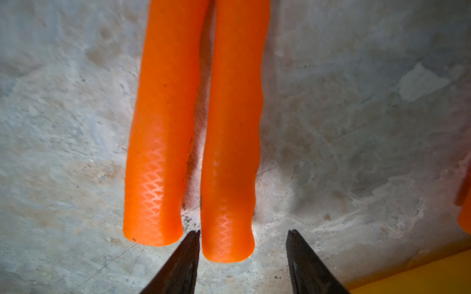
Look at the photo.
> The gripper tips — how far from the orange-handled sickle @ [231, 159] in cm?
5
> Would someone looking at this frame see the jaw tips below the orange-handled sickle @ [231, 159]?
yes
